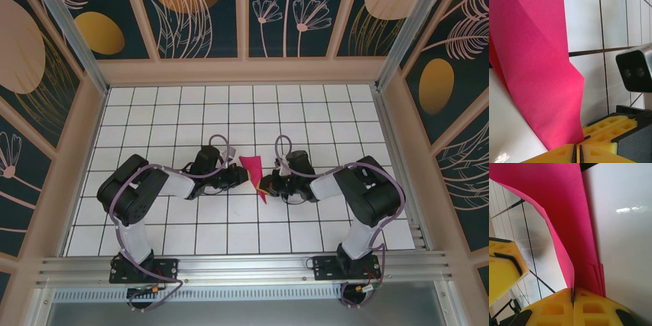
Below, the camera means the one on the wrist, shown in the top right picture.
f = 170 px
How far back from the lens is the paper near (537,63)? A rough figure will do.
11 centimeters
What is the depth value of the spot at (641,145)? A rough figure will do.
12 centimeters
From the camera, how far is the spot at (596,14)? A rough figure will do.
18 centimeters
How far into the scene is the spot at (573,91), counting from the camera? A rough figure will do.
13 centimeters
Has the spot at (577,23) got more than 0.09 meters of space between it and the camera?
yes
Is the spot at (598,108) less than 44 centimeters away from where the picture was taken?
yes
